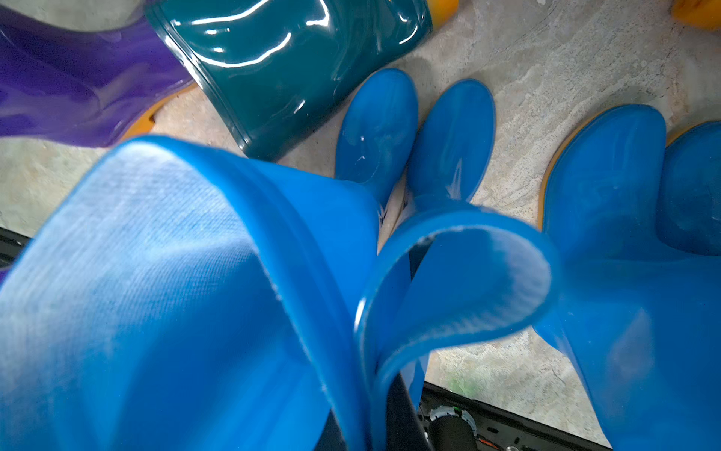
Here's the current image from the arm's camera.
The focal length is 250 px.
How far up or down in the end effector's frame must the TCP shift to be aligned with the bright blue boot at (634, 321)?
Shift 4.9 cm down.
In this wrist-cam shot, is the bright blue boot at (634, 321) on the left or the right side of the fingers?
Easy: right.
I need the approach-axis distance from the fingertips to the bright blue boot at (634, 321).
Estimated 6.8 cm.
